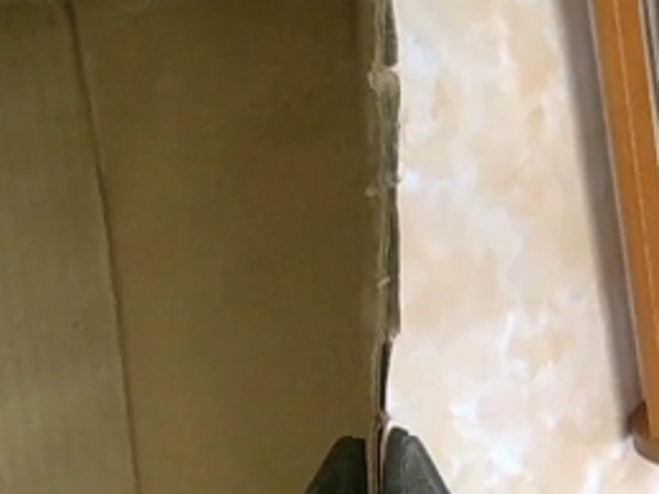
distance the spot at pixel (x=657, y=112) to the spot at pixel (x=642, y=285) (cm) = 6.4
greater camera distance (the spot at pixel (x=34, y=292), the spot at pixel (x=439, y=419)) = spot at pixel (x=439, y=419)
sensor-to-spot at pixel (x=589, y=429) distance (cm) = 38.6
